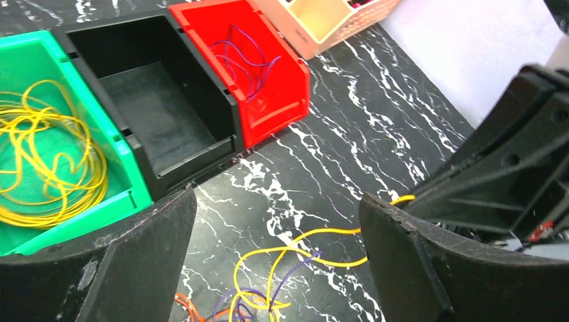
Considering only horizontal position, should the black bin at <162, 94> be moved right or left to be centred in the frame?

right

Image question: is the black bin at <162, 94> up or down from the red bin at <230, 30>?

down

